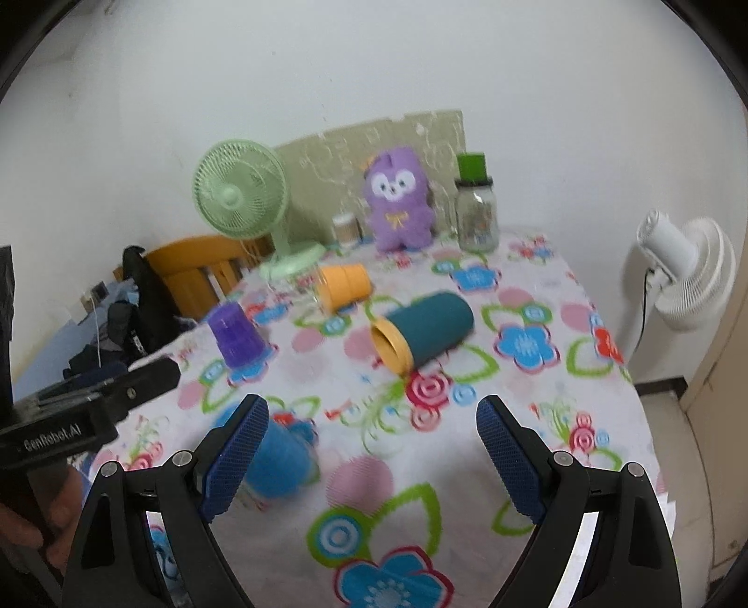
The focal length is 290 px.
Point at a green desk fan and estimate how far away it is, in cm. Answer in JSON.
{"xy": [240, 186], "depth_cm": 46.5}
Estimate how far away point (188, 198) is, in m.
0.730
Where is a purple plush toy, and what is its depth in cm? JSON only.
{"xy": [396, 188], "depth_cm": 54.0}
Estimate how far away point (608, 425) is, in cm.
19.0
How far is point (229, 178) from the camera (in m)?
0.454
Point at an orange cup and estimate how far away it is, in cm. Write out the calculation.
Position in the image: (341, 285)
Opposite edges: (333, 266), (350, 303)
Size in the image = √((350 - 333)² + (303 - 266)²) = 41 px
Real size ≈ 6.3 cm
Distance from the camera = focal length · real size / size in the image = 290 · 6.3 / 41 = 44.6 cm
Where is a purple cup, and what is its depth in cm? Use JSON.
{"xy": [240, 340], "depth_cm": 36.5}
